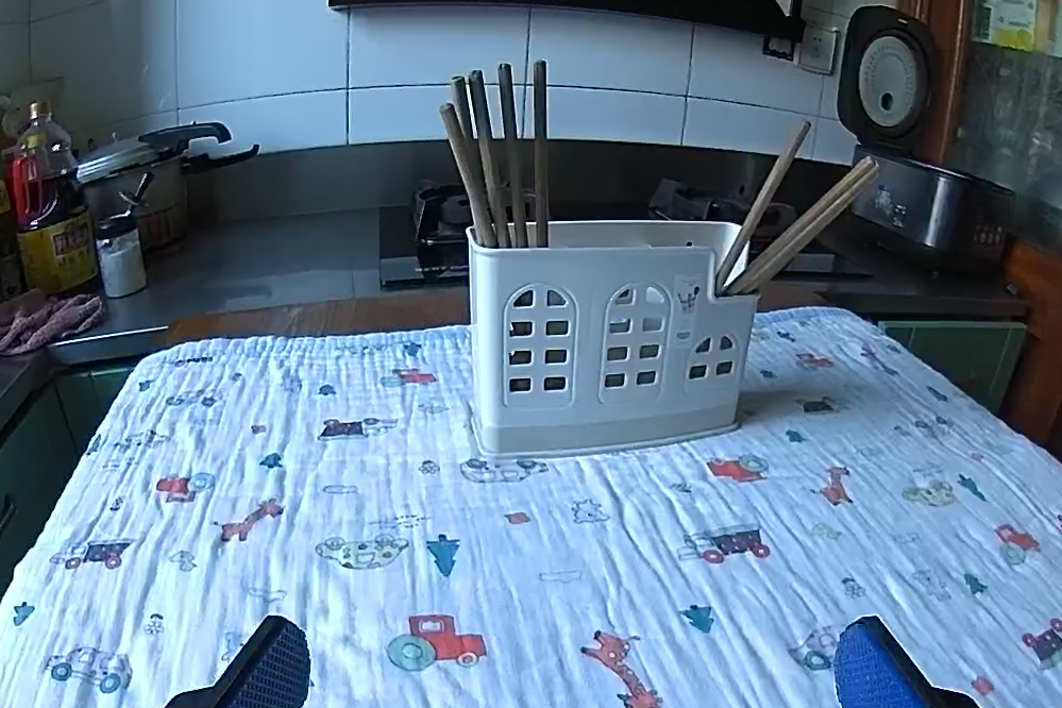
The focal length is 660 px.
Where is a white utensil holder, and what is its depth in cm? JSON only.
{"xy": [604, 338], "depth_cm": 40.6}
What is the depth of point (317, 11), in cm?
91.2
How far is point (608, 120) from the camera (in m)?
1.174
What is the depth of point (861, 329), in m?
0.690
